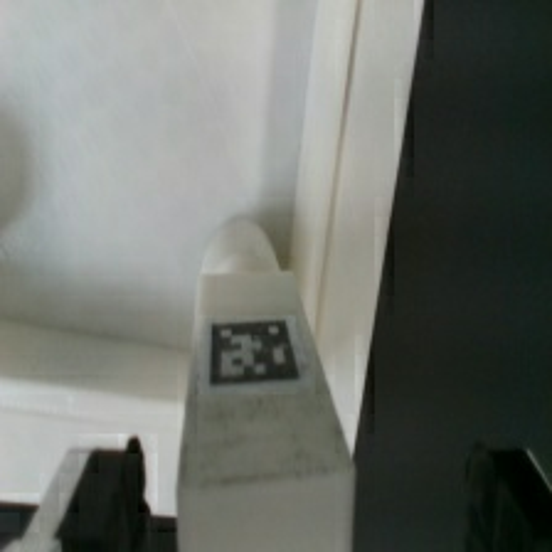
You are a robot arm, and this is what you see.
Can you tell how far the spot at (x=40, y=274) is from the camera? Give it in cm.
Roughly 15cm.

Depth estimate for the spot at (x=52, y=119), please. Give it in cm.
Approximately 14cm.

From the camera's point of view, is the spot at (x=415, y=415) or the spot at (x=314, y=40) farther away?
The spot at (x=415, y=415) is more distant.

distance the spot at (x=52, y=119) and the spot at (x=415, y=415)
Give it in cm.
About 17cm, straight-line.

